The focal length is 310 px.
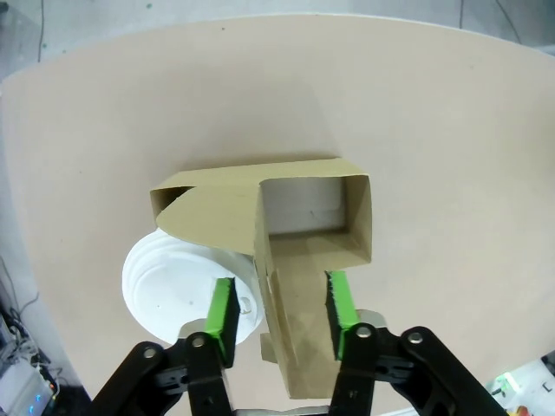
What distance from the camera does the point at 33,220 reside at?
329 millimetres

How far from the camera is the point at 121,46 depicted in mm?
284

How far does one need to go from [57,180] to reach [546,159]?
67.9 cm

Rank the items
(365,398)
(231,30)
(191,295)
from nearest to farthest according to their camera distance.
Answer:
1. (365,398)
2. (191,295)
3. (231,30)

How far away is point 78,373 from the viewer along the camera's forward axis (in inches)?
15.61

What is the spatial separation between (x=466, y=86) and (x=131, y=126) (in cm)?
39.8

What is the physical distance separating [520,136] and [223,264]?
0.42 meters

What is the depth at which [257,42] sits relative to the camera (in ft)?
0.97

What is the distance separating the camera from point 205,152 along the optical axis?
32.3 centimetres

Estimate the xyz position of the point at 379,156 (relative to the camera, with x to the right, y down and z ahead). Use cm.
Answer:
(11.4, -6.3, 33.4)

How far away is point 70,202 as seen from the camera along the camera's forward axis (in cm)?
32.7

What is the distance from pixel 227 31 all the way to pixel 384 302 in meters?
0.38

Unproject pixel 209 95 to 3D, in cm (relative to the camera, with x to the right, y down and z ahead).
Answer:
(-7.1, -12.2, 30.8)

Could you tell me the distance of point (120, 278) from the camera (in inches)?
14.01

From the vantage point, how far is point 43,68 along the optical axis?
0.28m

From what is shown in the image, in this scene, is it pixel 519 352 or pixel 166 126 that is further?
pixel 519 352

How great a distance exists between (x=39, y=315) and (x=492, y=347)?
6.204ft

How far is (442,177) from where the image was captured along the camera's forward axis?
34.4 cm

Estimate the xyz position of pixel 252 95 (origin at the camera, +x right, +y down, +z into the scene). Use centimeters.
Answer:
(-2.5, -12.1, 31.1)

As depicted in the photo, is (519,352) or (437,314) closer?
(437,314)

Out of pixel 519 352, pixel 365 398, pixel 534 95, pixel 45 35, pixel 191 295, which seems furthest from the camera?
pixel 45 35

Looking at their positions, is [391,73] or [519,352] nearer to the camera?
[391,73]

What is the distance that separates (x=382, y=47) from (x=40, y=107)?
41.2 centimetres
